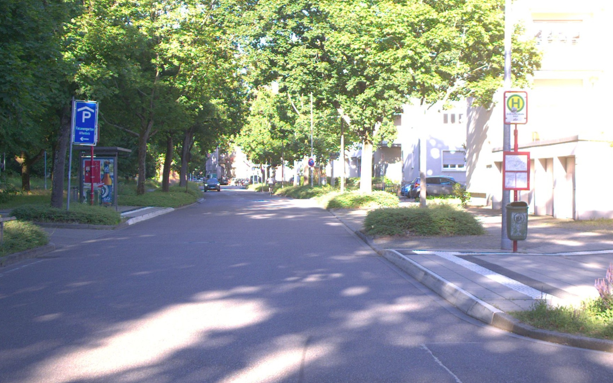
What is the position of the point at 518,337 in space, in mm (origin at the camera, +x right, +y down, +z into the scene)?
(2007, 1374, 11415)

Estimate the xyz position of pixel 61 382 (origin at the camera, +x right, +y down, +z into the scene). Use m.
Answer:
(-1.78, 1.37, 8.75)

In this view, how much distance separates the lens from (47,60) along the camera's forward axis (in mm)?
26506

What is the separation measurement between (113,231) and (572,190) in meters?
14.8

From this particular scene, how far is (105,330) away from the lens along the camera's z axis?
11632mm

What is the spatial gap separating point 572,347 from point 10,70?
51.7ft

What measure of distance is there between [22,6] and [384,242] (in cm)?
945

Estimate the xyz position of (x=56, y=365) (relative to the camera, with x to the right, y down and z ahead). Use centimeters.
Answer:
(-195, 135, 945)

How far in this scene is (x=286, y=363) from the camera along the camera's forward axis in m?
9.75

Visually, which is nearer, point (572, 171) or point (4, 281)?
point (4, 281)

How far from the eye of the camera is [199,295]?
15021 mm

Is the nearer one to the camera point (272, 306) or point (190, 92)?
point (272, 306)

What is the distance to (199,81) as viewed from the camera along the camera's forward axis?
190 ft

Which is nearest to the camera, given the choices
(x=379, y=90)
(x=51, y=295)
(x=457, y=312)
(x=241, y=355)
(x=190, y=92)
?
(x=241, y=355)

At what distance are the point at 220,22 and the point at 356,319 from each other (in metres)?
46.9

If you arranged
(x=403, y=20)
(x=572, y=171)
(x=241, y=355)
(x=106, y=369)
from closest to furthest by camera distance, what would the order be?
(x=106, y=369), (x=241, y=355), (x=403, y=20), (x=572, y=171)

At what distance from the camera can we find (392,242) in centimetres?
2703

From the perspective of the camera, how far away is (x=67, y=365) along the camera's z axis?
31.6 ft

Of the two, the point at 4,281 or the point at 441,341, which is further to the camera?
the point at 4,281

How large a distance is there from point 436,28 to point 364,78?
20.7 metres

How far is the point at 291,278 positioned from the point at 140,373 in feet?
28.1

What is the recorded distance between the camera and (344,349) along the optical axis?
10.6 metres

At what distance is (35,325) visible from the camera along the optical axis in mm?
12257
